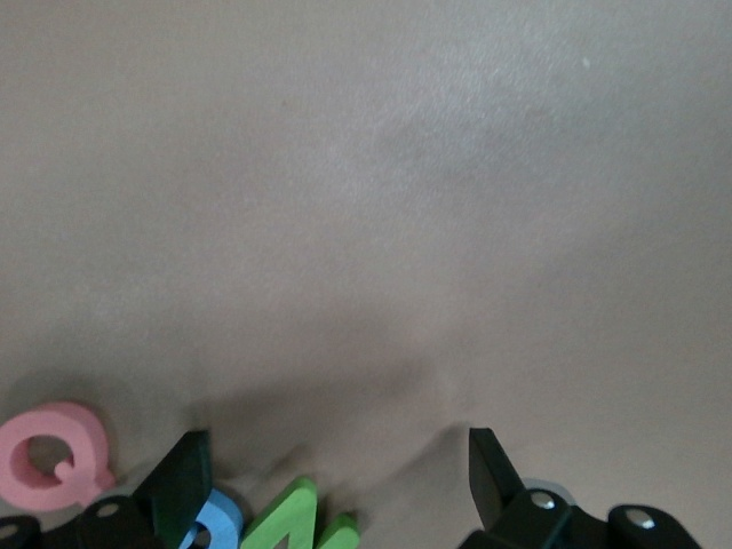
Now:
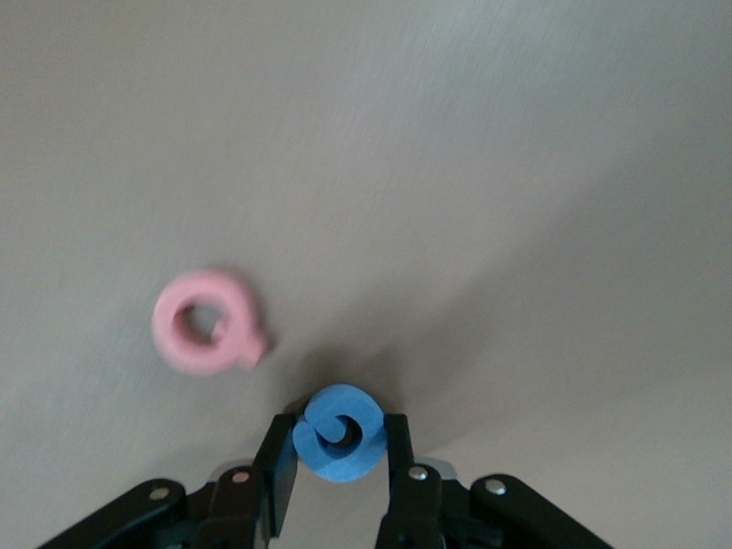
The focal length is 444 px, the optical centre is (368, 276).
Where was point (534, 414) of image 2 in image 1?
out of view
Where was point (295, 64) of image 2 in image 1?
[186, 212]
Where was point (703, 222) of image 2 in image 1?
[559, 413]
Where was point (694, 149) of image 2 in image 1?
[556, 345]
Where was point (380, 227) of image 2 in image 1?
[249, 380]
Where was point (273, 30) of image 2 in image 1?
[169, 177]
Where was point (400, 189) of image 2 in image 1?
[275, 347]
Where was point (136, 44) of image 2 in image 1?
[24, 166]
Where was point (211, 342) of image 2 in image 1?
[52, 479]
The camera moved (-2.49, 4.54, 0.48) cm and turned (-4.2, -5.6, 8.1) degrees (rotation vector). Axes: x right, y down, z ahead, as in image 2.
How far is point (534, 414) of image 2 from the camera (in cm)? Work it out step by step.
Same point in image 1: out of view, so can't triangulate
Depth by eye ≈ 16.0 cm
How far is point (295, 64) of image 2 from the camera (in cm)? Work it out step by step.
Same point in image 1: (186, 212)
Lens distortion: small
Without the rotation = (186, 212) rotated by (4.2, 5.6, -8.1) degrees = (224, 204)
Shift in y = 204 − 64 = 140 px
Pixels from centre = 204 − 276 = -72 px
Depth = (focal length × move down − pixels from centre × move ahead) ÷ shift = (444 × 4.54 − (-72) × 0.48) ÷ 140 = (2015.76 − (-34.56)) ÷ 140 = 2050.32 ÷ 140 = 14.6 cm
